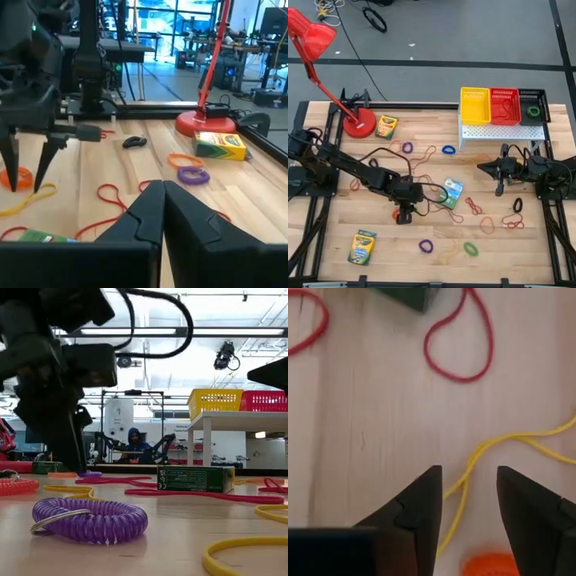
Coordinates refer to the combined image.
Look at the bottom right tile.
Q: I'd like the distance from the camera to the spot at pixel (573, 490).
A: ~5 inches
Q: Camera-to-spot at pixel (480, 561) range?
A: ~5 inches
Q: Need the closer of the spot at pixel (510, 530) and the spot at pixel (465, 398) to the camera.
A: The spot at pixel (510, 530)
Q: Find which of the spot at pixel (527, 523) and the spot at pixel (330, 334) lies farther from the camera.
A: The spot at pixel (330, 334)
Q: Length of the straight line joining the spot at pixel (480, 561) and the spot at pixel (527, 523)?
A: ~2 inches
Q: Kindly provide the distance between the spot at pixel (412, 315) and the spot at pixel (573, 490).
A: ~5 inches
Q: Tell me if the spot at pixel (412, 315) is nearer to the camera than 8 inches.
A: Yes
